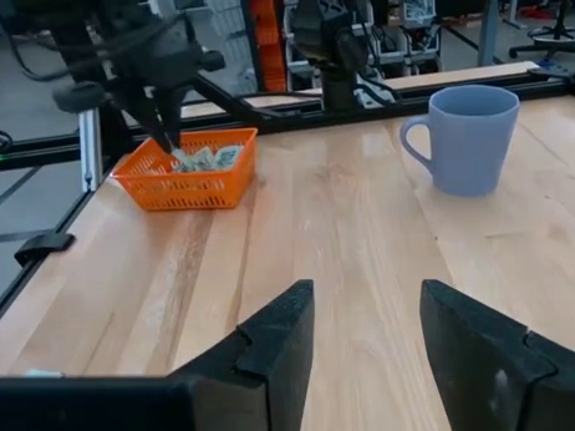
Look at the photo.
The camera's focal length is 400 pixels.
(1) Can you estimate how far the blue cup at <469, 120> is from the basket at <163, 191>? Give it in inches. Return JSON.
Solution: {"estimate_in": 13.5}
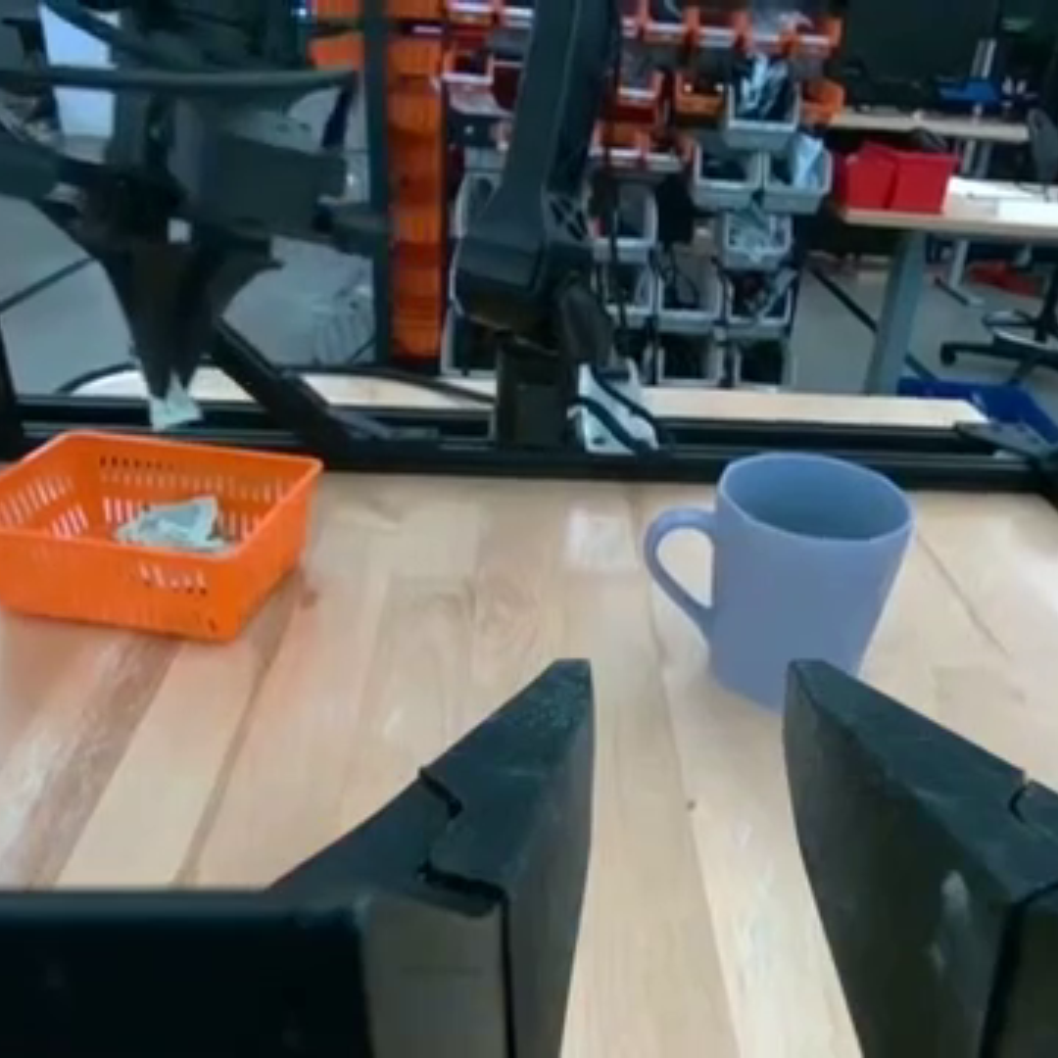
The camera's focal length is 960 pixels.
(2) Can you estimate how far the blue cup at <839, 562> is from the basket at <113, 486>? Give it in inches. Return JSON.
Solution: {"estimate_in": 15.7}
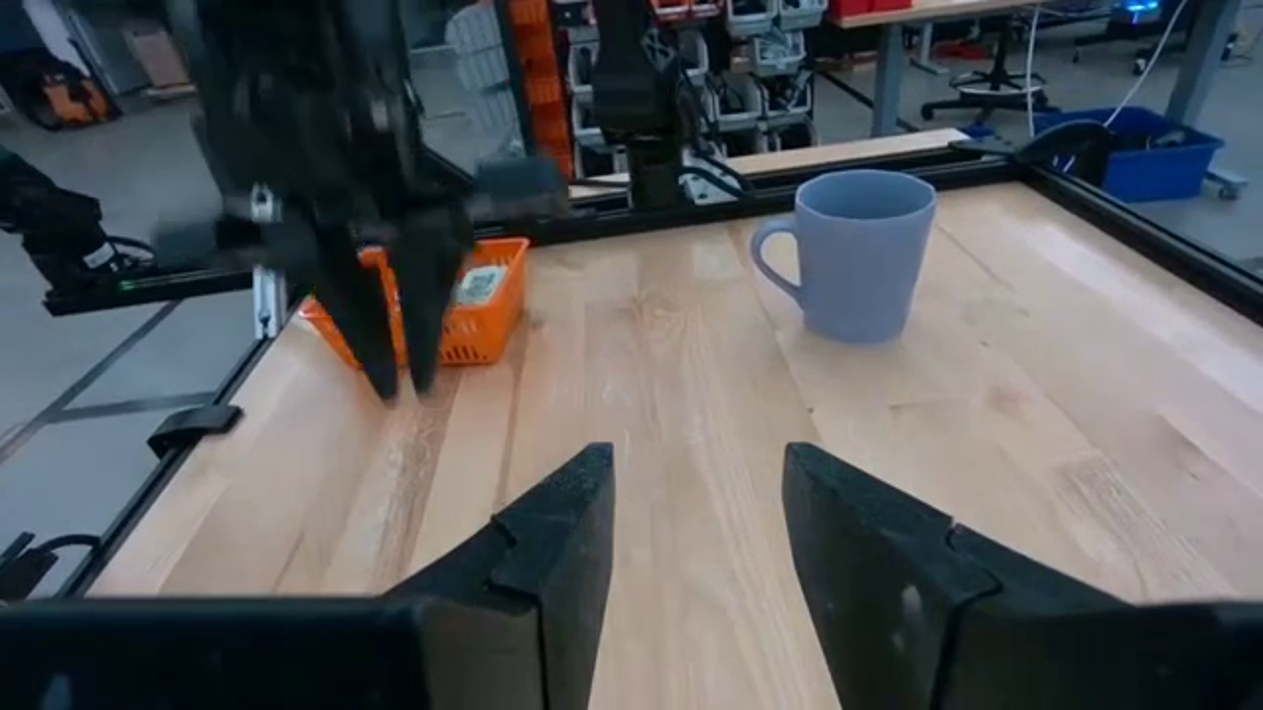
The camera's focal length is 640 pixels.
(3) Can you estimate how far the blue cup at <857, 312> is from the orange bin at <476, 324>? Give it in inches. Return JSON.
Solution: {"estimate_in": 10.4}
